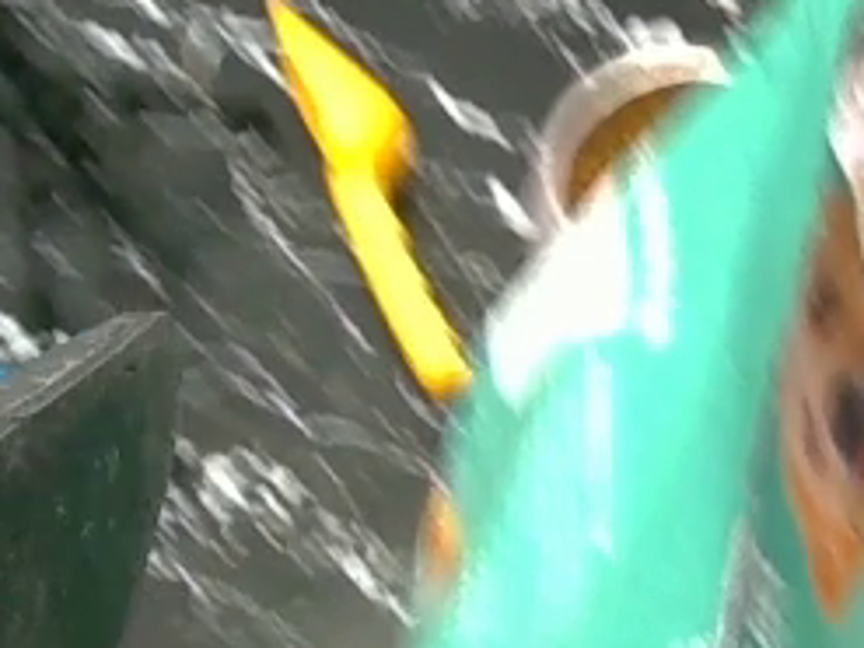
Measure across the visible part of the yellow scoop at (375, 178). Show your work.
Actual size: about 19.9 cm
Edge pixels: (321, 30), (456, 395)
Apparent size = sqrt((456 - 321)^2 + (395 - 30)^2) = 389 px
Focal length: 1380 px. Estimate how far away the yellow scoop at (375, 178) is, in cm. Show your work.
Depth = focal length * actual size / apparent size = 1380 * 19.9 / 389 = 70.6 cm
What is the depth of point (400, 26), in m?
0.77
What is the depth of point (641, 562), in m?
0.28
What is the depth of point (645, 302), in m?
0.32
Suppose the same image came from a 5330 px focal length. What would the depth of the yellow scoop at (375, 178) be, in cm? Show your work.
Depth = focal length * actual size / apparent size = 5330 * 19.9 / 389 = 272.7 cm
